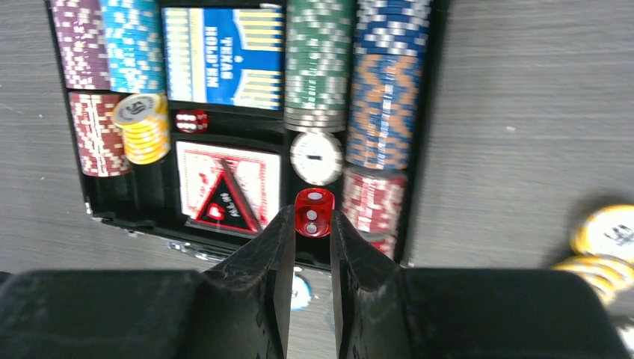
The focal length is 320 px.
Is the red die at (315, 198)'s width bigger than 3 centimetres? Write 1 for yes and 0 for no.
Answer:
0
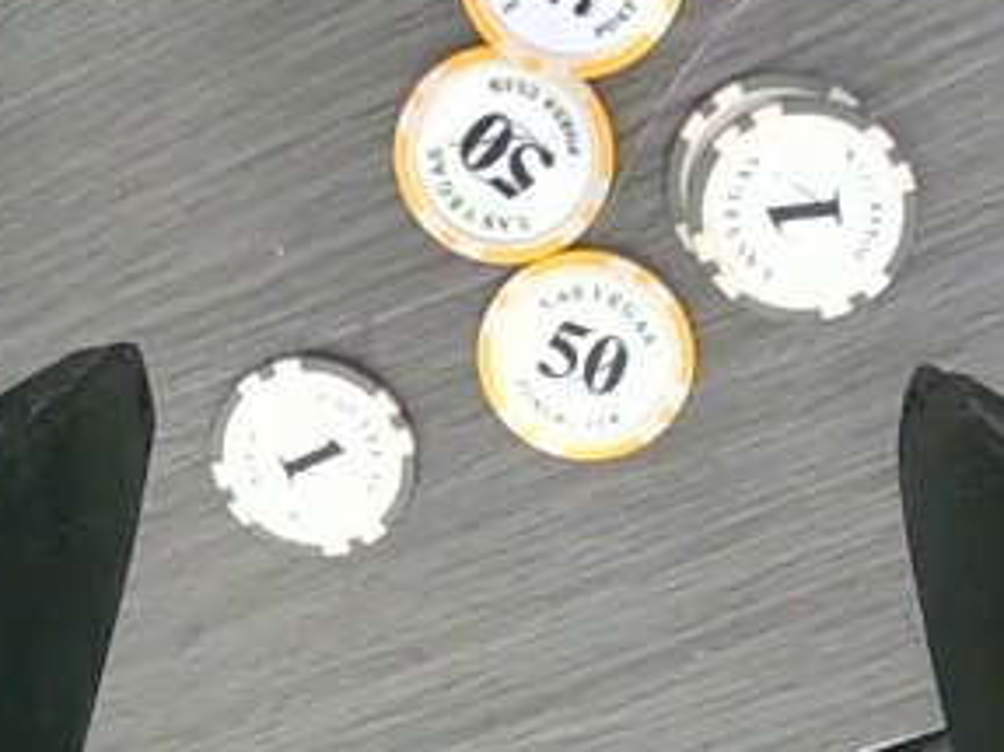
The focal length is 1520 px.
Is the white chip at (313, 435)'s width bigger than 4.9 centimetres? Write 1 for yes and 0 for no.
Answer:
0
